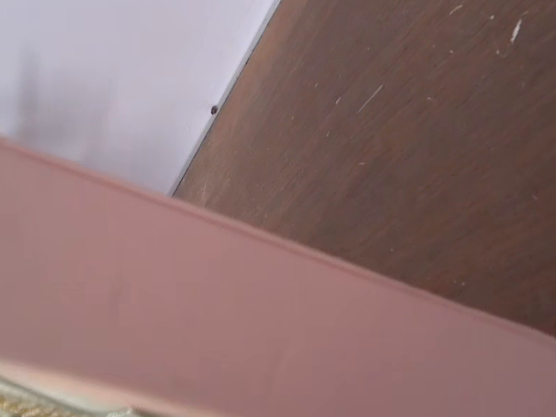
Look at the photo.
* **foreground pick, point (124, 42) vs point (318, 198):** point (318, 198)
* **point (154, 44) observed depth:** 0.50m
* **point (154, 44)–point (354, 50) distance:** 0.28m
